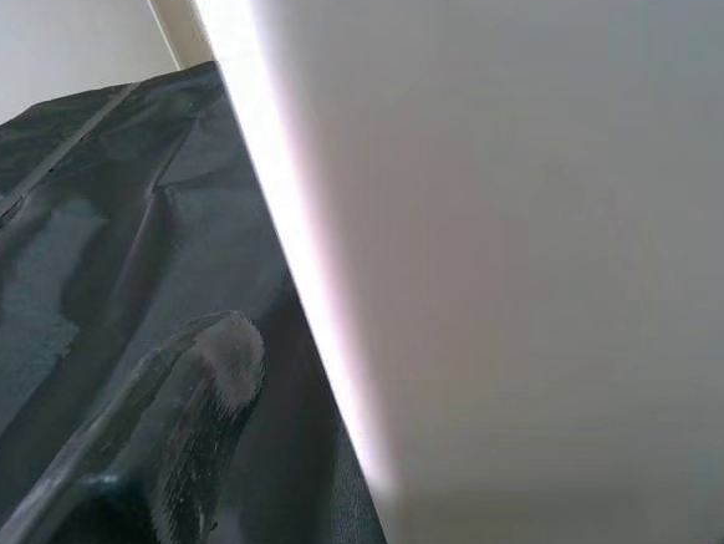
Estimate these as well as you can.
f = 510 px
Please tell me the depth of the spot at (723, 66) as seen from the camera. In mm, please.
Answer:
39 mm
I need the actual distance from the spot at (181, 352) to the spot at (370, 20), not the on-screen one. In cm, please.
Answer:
5.5 cm
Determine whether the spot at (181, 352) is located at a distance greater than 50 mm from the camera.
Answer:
yep
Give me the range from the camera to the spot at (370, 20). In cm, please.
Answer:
4.1 cm
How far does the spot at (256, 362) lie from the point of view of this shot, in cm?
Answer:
9.4 cm
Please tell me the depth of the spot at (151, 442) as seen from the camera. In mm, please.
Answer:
61 mm
